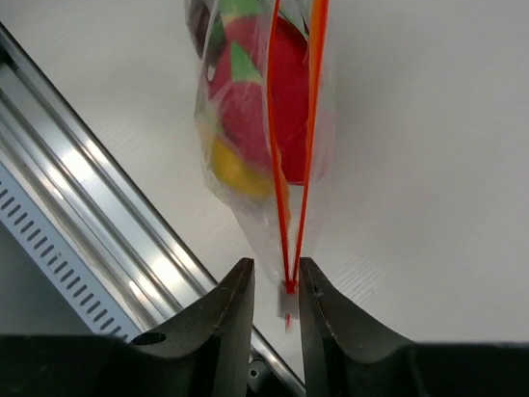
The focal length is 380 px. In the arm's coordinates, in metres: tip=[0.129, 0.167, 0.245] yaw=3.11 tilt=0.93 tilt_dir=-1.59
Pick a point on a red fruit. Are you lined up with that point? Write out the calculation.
Red fruit: pixel (290, 129)
Where the gripper would land if it went straight down: (283, 245)
Offset right in the image ≈ 0.006 m
Offset up in the image ≈ 0.052 m
Image right, in the arm's axes = (cos(yaw), sin(yaw)) = (cos(3.11), sin(3.11)) = (-1.000, 0.032)
Image up, in the arm's axes = (-sin(yaw), cos(yaw)) = (-0.032, -1.000)
Move = offset right × image right + offset up × image up = 0.006 × (-1.000, 0.032) + 0.052 × (-0.032, -1.000) = (-0.008, -0.052) m
Goal = tip + move = (0.129, 0.167) + (-0.008, -0.052) = (0.121, 0.115) m
Distance to move = √((-0.008)² + (-0.052)²) = 0.053 m
Lined up (within 0.02 m)? 0.053 ≥ 0.02, so no
